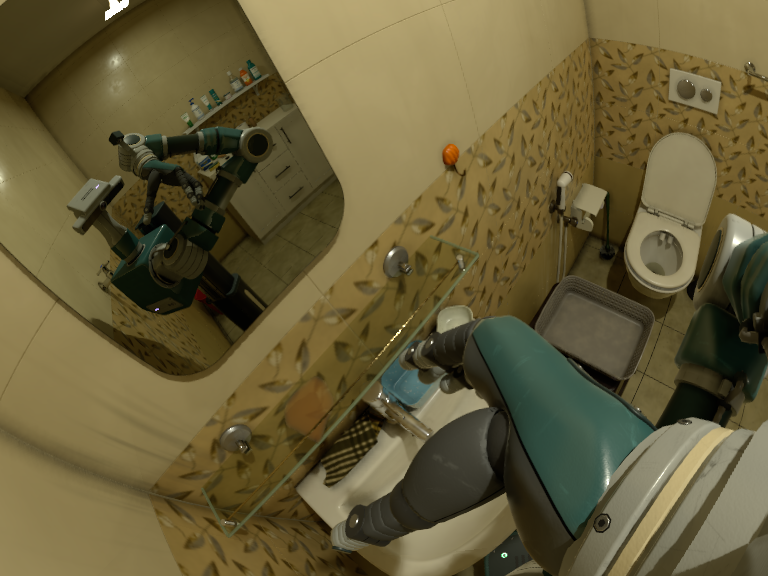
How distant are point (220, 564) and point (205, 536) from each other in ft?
0.209

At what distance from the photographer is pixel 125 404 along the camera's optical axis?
0.354 meters

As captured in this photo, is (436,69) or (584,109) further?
(584,109)

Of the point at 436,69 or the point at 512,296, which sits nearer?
the point at 436,69

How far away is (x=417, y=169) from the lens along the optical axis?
1.901ft

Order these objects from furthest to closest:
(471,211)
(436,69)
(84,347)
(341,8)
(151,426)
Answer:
(471,211), (436,69), (151,426), (341,8), (84,347)

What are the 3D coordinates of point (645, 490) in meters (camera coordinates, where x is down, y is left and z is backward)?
(0.037, -0.048, -0.041)

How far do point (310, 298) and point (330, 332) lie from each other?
89 mm

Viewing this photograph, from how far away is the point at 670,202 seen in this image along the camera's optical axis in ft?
3.672

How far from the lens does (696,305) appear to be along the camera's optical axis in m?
0.208

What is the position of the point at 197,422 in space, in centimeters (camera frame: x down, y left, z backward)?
(21.2, 29.4, -45.2)

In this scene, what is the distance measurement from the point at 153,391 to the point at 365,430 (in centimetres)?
46.4

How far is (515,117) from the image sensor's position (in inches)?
29.18

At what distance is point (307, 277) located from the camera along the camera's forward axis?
507mm

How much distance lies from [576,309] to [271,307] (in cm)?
101.8

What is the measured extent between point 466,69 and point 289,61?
1.250 ft

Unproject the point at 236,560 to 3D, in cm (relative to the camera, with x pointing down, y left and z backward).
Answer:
(49.1, 26.6, -43.2)

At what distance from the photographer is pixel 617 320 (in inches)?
38.11

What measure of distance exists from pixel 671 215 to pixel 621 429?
1703mm

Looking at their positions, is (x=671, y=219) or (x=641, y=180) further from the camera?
(x=641, y=180)

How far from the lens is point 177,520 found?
41.3 cm

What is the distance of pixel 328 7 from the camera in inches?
13.39

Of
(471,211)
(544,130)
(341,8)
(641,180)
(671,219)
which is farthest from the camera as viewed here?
(641,180)
